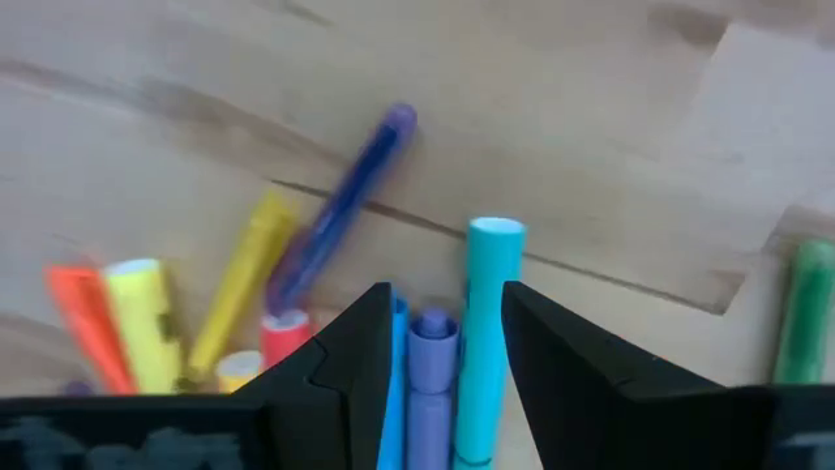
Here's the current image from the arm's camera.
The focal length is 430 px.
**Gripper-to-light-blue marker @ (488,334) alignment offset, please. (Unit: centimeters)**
1.4 centimeters to the right / 2.7 centimeters down.

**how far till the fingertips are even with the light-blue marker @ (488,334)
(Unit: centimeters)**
~2.7 centimeters.

